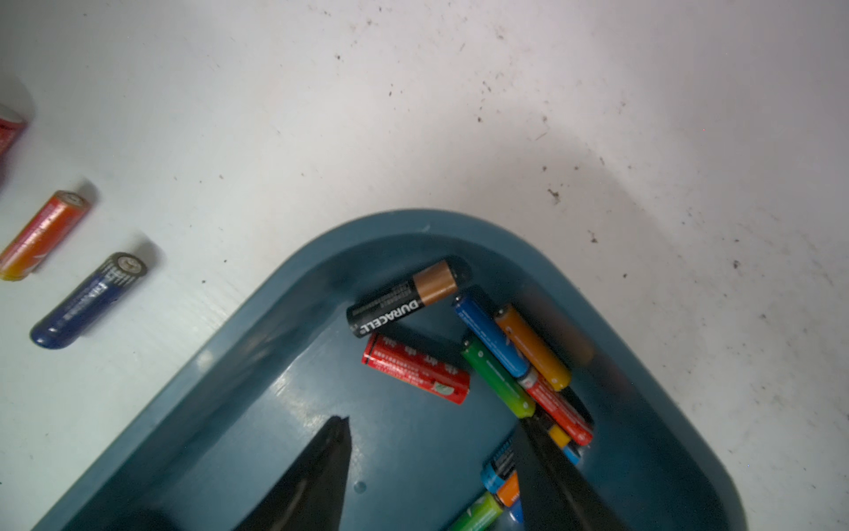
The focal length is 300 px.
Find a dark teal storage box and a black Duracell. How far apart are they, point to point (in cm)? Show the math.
Dark teal storage box: at (257, 413), depth ≈ 13.9 cm
Black Duracell: at (408, 298), depth ≈ 12.6 cm
Offset in the image plane ≈ 8.8 cm
Depth offset = 13.9 − 12.6 = 1.3 cm
Total distance = √(offset in the image plane² + depth offset²) = √(8.8² + 1.3²) = 8.9 cm
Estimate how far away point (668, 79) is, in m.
0.129
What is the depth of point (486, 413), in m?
0.144
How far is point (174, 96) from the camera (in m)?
0.121
